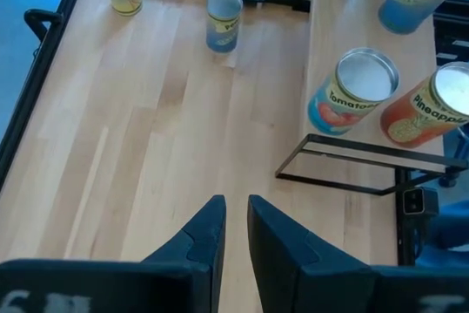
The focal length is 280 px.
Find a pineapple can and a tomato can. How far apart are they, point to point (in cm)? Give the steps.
Pineapple can: pixel (437, 104), depth ≈ 30.7 cm
Tomato can: pixel (354, 91), depth ≈ 30.5 cm
Difference in the image plane ≈ 9.4 cm
Depth difference = 30.7 - 30.5 = 0.2 cm
Straight-line distance = √(difference in the image plane² + depth difference²) = √(9.4² + 0.2²) = 9.4 cm
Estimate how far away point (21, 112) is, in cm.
53.8
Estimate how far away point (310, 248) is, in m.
0.065
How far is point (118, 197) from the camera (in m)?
0.506
